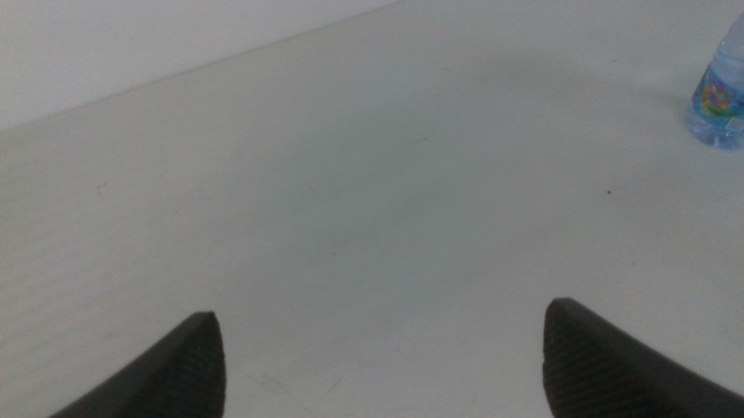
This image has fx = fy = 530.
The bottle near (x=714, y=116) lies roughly 16.8 inches from the fingertips.
